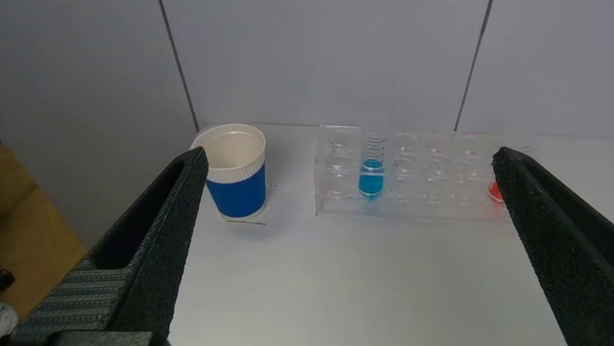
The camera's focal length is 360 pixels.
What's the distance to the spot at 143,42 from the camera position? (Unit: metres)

About 0.515 metres.

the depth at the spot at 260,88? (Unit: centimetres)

About 54.0 centimetres.

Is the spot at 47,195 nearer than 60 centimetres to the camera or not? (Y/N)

N.

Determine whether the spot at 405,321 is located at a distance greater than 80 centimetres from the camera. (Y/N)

N.

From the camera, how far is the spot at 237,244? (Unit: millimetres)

About 419 millimetres.

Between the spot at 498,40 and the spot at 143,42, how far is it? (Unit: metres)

About 0.473 metres.

